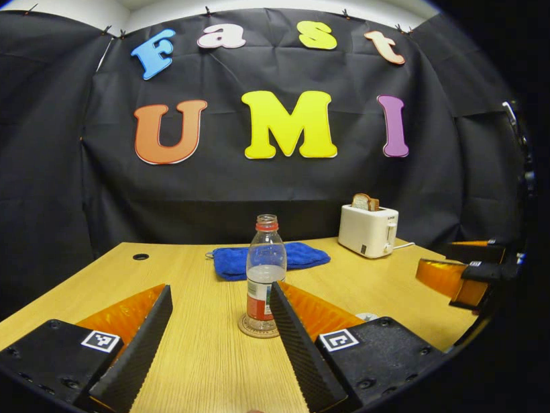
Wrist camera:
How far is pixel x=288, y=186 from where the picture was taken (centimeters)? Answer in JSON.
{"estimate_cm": 73.5}
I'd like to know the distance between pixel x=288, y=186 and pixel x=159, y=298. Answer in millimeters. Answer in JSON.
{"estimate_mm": 653}
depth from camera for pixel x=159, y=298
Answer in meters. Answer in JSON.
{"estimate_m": 0.111}
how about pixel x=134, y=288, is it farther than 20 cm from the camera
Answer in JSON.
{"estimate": true}
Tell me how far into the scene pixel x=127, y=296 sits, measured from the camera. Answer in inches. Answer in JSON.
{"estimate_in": 12.6}
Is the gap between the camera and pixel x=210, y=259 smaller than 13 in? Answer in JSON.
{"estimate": false}
